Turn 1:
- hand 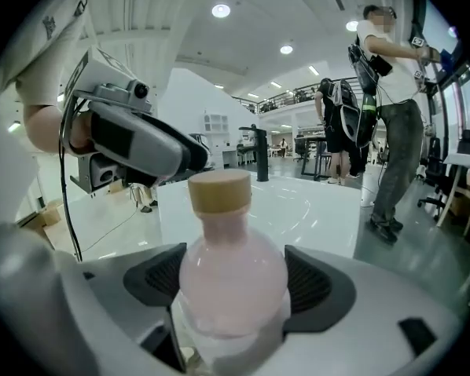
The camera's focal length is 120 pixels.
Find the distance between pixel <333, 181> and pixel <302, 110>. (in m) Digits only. 5.3
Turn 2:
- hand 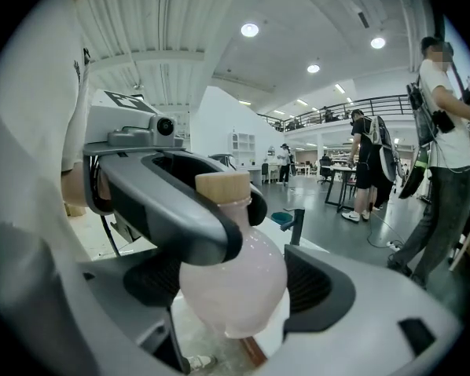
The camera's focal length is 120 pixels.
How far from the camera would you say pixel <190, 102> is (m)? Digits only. 2.6
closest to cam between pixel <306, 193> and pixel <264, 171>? pixel <306, 193>
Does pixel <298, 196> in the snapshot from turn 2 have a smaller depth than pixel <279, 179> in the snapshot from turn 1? Nope.
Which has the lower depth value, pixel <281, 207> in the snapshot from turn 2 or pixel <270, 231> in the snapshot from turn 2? pixel <270, 231> in the snapshot from turn 2
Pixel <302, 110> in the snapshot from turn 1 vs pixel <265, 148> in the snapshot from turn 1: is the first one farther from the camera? Yep.
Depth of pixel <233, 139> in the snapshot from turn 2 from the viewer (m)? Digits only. 4.0
